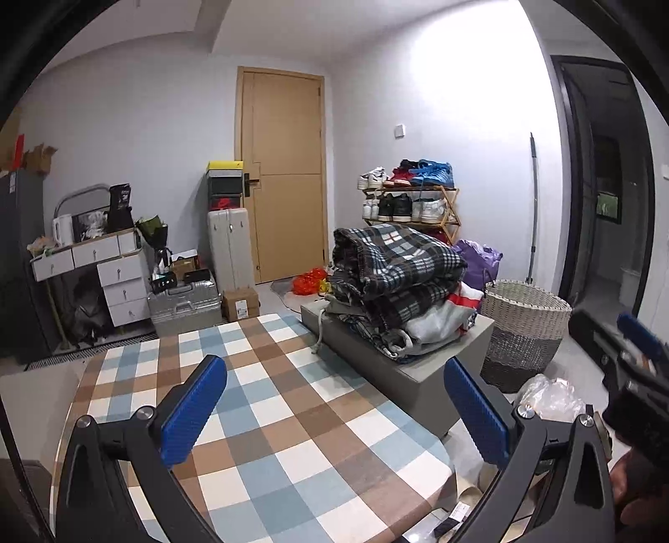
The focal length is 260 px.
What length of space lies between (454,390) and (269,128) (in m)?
2.252

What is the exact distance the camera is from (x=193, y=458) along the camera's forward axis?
9.91 inches

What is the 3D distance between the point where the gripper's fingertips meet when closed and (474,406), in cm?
7.5

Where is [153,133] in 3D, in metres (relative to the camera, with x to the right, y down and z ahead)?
(-1.293, -1.107, 1.268)

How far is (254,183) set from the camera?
6.125 ft

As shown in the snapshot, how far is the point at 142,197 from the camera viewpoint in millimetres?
1367

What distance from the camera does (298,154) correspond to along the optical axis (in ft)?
6.595

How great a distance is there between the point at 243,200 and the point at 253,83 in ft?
3.463

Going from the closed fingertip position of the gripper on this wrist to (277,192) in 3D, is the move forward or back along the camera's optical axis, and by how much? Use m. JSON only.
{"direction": "forward", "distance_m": 1.877}

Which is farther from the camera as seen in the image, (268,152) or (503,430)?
(268,152)

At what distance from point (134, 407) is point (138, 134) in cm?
188.6

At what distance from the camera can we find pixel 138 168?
1285 millimetres

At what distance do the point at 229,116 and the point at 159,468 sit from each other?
2.200 metres

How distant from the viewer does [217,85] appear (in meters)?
1.415

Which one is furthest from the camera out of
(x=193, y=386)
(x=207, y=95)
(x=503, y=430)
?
(x=207, y=95)

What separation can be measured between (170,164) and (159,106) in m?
0.507

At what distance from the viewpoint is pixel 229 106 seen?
154.0 centimetres

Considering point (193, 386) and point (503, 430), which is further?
point (193, 386)

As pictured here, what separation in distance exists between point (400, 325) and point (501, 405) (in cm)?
34.5

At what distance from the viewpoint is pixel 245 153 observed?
5.757ft

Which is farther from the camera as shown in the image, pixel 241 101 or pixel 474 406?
pixel 241 101

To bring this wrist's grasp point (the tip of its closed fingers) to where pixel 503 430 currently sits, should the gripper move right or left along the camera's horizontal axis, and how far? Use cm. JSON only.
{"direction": "right", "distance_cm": 5.0}

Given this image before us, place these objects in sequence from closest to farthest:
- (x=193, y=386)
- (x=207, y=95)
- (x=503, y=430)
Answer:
(x=503, y=430) < (x=193, y=386) < (x=207, y=95)

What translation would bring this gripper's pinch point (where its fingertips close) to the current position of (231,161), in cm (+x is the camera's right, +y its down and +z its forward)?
(-78.9, -100.6, 157.1)

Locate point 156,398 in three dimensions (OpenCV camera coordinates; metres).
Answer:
(-0.314, 0.196, 0.349)

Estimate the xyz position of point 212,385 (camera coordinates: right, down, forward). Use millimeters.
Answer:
(-49, 40, 91)

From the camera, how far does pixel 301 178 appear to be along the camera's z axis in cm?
209.5
